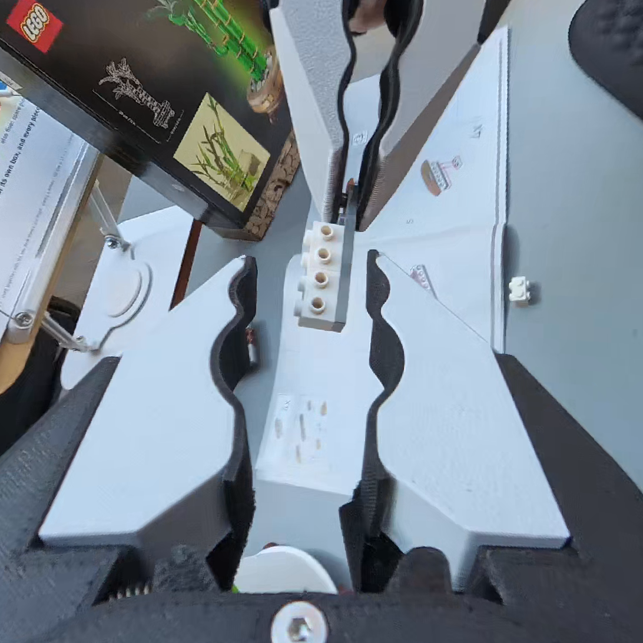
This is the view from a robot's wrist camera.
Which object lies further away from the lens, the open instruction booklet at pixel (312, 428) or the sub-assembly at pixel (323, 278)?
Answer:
the open instruction booklet
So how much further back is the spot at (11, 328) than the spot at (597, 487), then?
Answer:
28.9 cm
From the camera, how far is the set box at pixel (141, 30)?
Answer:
33.4 cm
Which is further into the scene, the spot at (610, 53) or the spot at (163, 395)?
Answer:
the spot at (610, 53)
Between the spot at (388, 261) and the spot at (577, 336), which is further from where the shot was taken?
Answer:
the spot at (577, 336)
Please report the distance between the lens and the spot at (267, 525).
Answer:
34.6 cm
